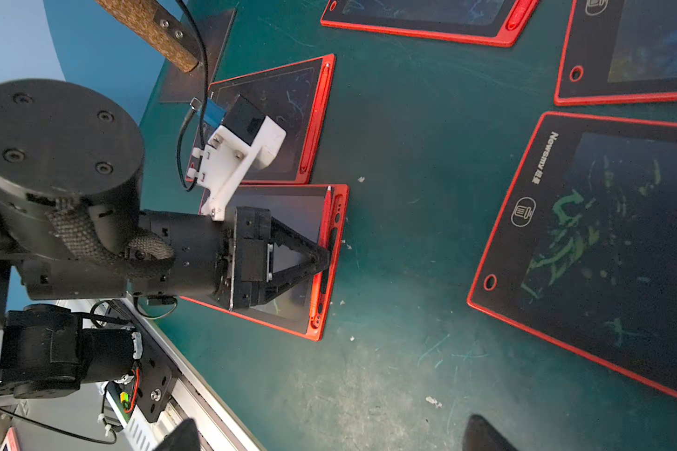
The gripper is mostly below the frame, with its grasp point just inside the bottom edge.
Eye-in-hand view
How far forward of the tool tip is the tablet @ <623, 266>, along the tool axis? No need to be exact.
11cm ahead.
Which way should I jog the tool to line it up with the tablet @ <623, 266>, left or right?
The tablet @ <623, 266>? right.
